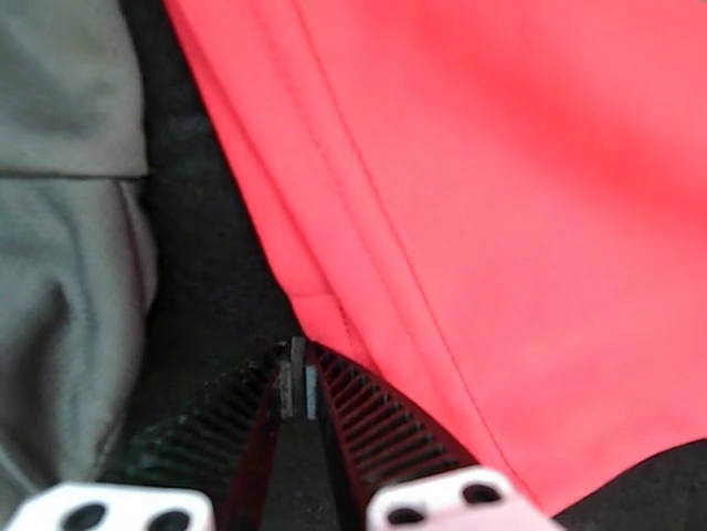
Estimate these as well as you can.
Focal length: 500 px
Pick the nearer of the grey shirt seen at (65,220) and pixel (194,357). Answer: Depth-wise, of the grey shirt seen at (65,220) and pixel (194,357), the nearer is the grey shirt seen at (65,220).
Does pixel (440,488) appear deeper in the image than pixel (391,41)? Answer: No
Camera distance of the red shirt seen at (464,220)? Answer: Looking through the camera, the red shirt seen at (464,220) is about 12.7 cm away.
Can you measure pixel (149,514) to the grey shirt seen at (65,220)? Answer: The real-world distance between pixel (149,514) and the grey shirt seen at (65,220) is approximately 7.0 cm.
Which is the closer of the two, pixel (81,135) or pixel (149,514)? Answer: Pixel (81,135) and pixel (149,514) differ in depth, and the closer of them is pixel (149,514).
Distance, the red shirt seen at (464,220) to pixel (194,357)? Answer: The red shirt seen at (464,220) and pixel (194,357) are 8.1 cm apart.
